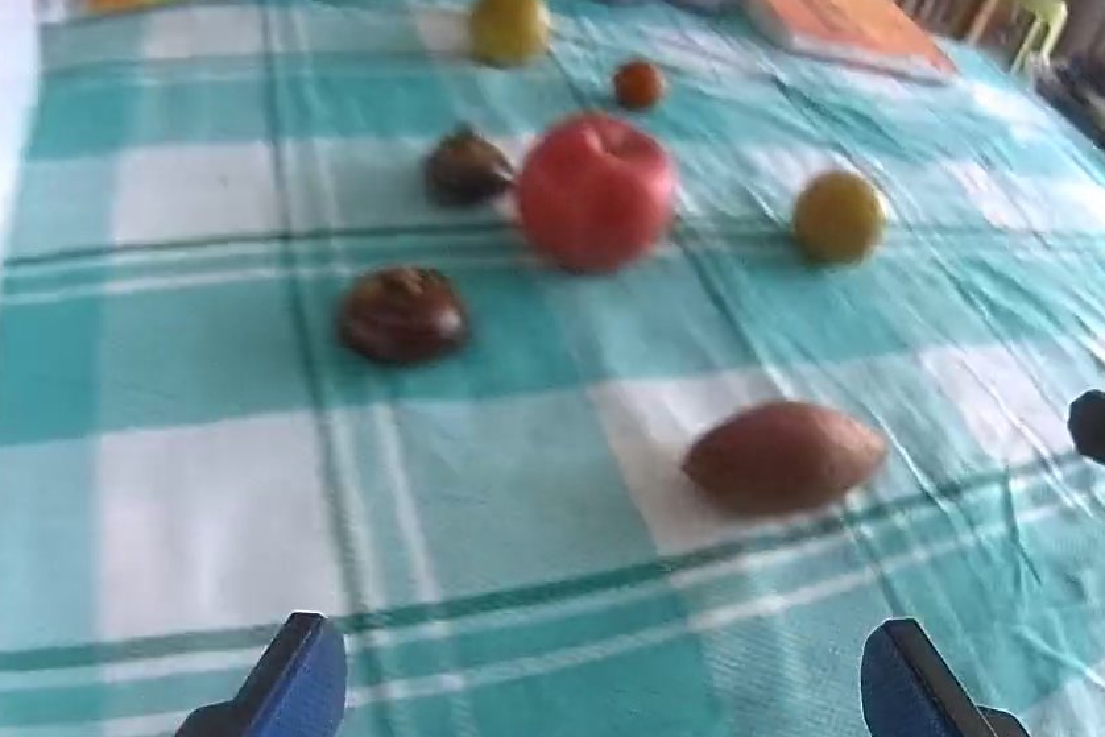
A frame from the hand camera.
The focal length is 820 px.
Thinking about their actual sizes, which is smaller, the apple or the dark fruit at (400, 317)? Answer: dark fruit
Horizontal centring check: should the yellow-green fruit at (836, 214) move left or right, with the camera held still? Answer: left
In the wrist camera image, does the yellow-green fruit at (836, 214) need to be moved right or left to be at the apple? Answer: left
